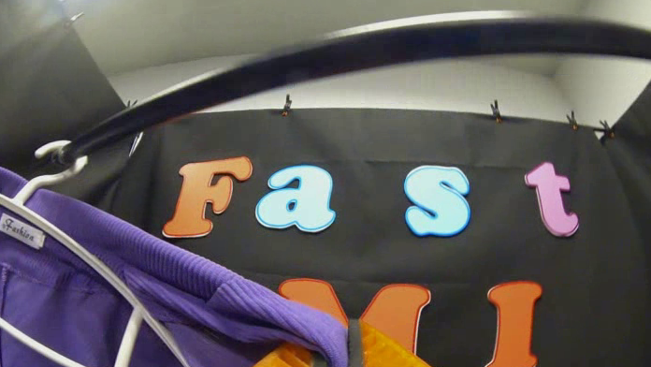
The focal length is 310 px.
(1) Say the depth of the spot at [189, 169].
Solution: Roughly 0.903m.
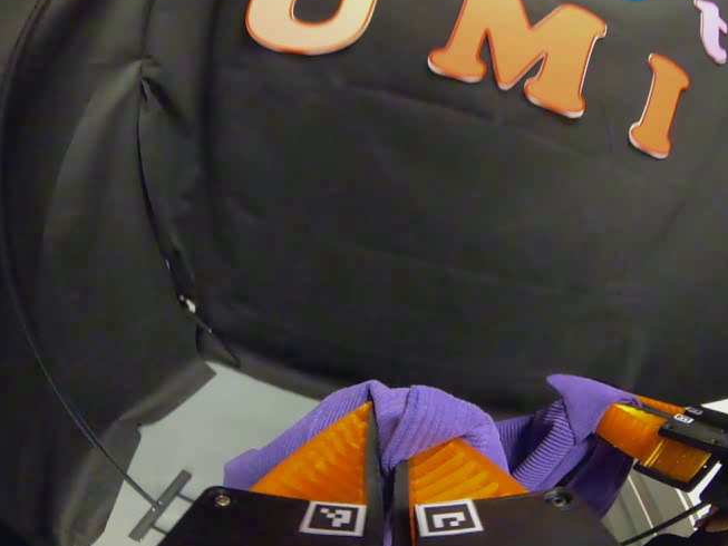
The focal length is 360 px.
(2) Say the depth of the spot at [428, 508].
Solution: Roughly 0.068m.
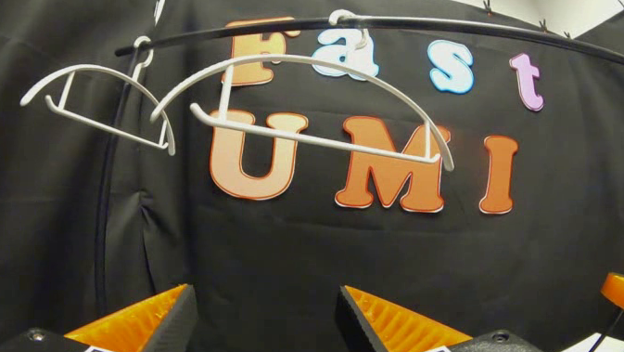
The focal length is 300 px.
(3) Say the depth of the spot at [302, 301].
Solution: Roughly 0.936m.
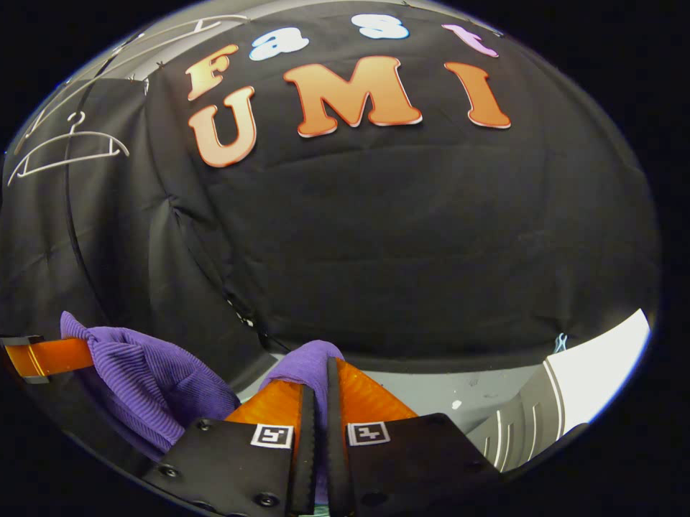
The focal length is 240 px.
(4) Say the depth of the spot at [479, 189].
Solution: Roughly 0.596m.
